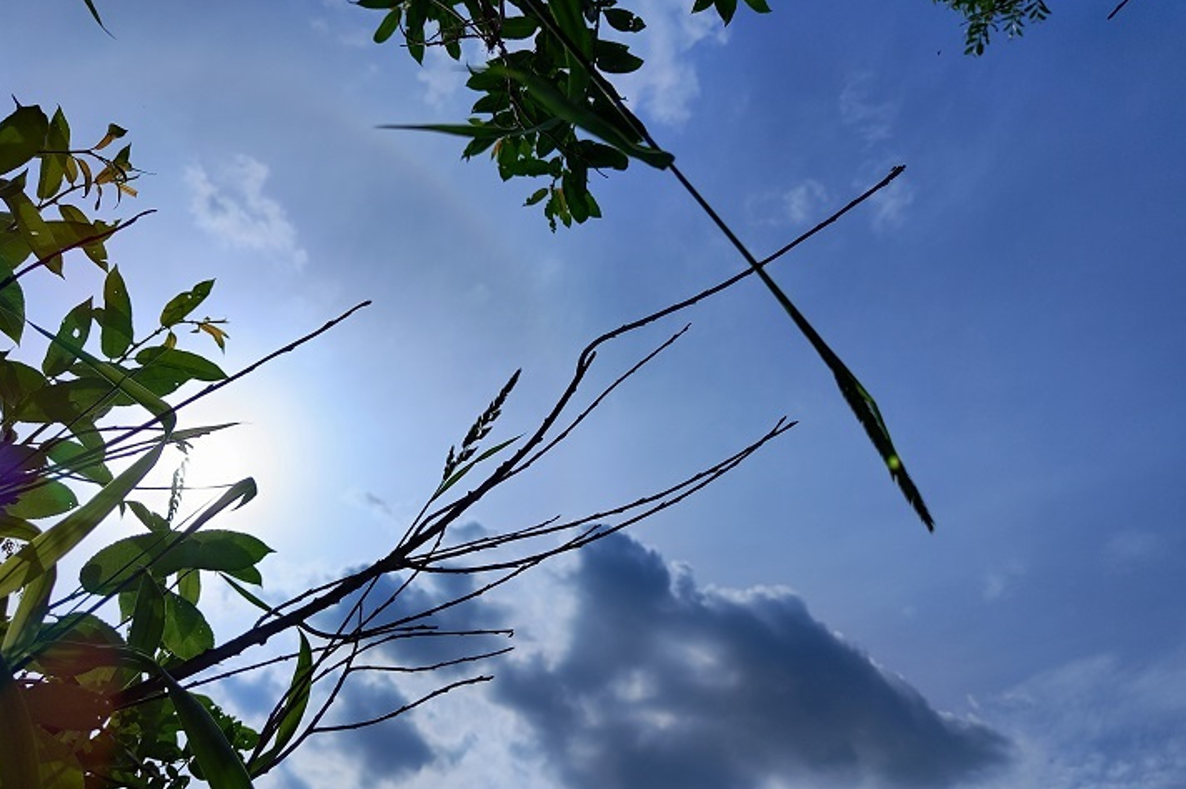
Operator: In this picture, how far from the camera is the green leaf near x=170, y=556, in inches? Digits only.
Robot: 18.4
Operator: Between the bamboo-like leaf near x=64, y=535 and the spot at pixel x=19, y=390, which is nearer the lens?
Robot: bamboo-like leaf near x=64, y=535
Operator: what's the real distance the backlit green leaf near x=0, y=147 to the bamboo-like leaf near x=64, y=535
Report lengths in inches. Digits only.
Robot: 7.3
